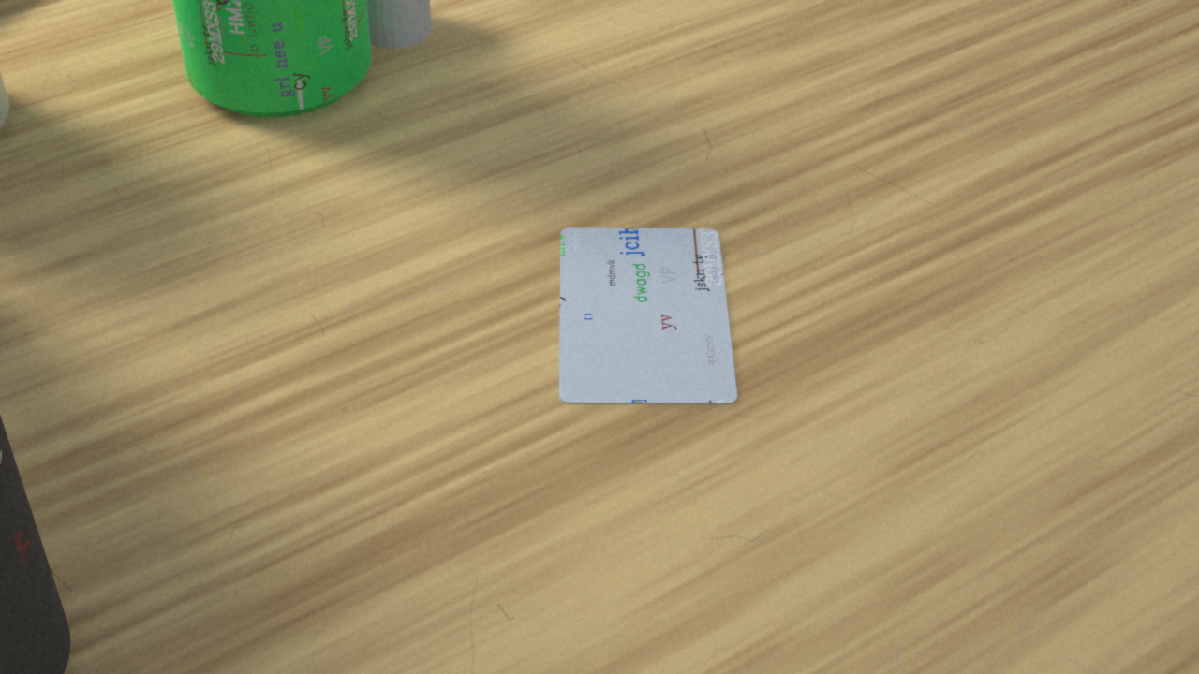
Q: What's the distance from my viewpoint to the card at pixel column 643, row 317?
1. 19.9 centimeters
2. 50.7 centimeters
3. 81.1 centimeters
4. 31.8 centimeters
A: 2
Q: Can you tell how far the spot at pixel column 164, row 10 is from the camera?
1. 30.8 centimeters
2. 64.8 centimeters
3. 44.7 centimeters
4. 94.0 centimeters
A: 2
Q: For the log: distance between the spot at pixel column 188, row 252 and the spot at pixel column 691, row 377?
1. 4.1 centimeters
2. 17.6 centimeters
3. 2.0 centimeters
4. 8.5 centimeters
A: 2
